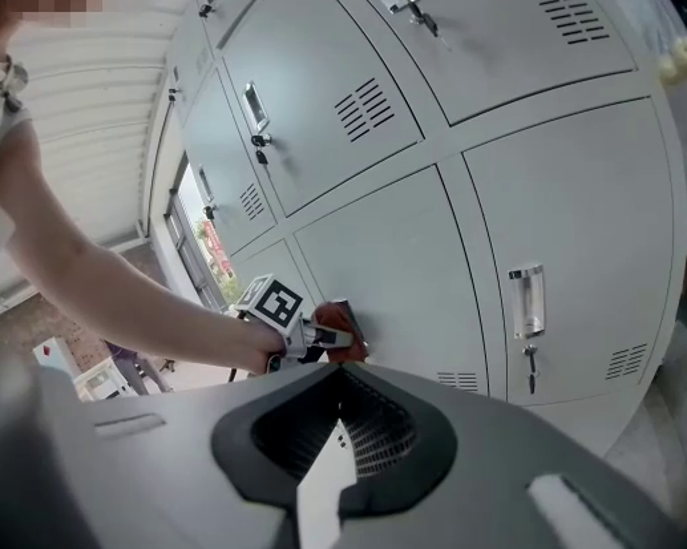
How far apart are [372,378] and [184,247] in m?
4.12

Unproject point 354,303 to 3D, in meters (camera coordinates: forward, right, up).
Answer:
(0.344, 0.018, -0.050)

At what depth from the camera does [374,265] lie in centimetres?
29.1

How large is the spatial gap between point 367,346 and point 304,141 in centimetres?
36.8

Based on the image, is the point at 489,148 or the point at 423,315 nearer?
the point at 489,148

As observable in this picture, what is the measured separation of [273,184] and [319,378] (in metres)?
0.34

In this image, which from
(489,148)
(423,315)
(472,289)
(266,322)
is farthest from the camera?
(423,315)

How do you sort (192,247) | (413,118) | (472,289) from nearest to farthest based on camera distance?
(413,118) → (472,289) → (192,247)

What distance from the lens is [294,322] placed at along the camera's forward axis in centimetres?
27.5

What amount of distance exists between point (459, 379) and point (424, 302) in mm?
162

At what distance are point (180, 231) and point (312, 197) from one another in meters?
3.84

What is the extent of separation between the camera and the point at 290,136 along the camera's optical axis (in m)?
0.27

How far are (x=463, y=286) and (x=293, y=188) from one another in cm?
29.3

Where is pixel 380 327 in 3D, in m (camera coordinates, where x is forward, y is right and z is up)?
(0.336, 0.063, -0.091)

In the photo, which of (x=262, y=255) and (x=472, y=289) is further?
(x=262, y=255)

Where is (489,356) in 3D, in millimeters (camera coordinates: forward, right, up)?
(248, 215, -123)

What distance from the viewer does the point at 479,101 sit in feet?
0.46

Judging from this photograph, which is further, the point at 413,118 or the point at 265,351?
the point at 265,351

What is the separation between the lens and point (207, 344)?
218 mm

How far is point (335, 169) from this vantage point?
25.8cm

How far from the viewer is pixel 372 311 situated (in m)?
0.33

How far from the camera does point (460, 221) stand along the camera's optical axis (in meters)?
0.20

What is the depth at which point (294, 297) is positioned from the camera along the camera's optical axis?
0.29 meters
